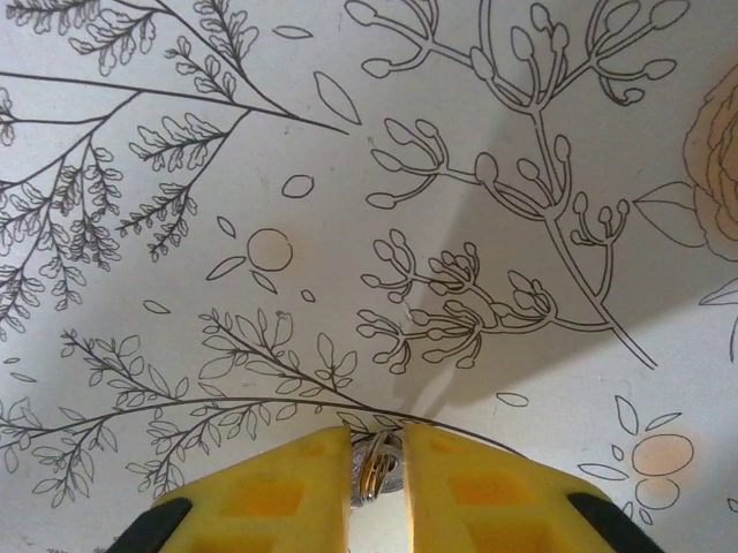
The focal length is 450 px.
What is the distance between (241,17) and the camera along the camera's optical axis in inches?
3.04

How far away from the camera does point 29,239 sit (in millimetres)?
91

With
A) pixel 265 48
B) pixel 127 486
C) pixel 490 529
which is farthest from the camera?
pixel 127 486

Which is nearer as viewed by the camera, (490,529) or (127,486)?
(490,529)

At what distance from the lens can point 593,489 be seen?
65mm

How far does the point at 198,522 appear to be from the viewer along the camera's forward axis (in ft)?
0.192

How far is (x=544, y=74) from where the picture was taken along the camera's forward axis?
0.253 feet

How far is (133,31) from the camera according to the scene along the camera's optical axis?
0.079 m

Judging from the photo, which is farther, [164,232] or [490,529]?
[164,232]

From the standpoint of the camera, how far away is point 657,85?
0.076 m

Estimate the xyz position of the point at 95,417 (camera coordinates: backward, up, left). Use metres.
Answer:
(-0.102, -0.032, 0.064)

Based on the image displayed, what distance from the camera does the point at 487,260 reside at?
87 mm

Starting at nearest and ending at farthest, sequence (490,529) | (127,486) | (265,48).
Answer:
1. (490,529)
2. (265,48)
3. (127,486)

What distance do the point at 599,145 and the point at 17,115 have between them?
108 mm

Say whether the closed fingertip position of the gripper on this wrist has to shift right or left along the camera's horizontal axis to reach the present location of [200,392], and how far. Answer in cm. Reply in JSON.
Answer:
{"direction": "left", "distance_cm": 3.9}

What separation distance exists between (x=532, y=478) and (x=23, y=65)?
4.44 inches

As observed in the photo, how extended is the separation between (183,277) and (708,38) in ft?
0.340

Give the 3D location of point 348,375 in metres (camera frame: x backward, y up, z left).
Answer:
(-0.095, -0.021, 0.005)

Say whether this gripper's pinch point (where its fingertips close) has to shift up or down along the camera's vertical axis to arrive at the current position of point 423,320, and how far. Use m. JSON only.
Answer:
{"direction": "up", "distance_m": 0.027}

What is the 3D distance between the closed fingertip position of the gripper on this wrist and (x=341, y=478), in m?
0.018

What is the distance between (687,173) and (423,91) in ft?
0.163

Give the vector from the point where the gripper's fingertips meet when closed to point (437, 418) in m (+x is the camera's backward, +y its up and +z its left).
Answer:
(-0.004, 0.005, -0.013)

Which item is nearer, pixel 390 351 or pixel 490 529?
pixel 490 529

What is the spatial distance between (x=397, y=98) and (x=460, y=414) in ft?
0.213

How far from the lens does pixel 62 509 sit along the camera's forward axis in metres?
0.110

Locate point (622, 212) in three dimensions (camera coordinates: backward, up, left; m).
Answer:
(-0.083, 0.012, -0.046)

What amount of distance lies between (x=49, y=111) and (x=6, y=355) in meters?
0.055
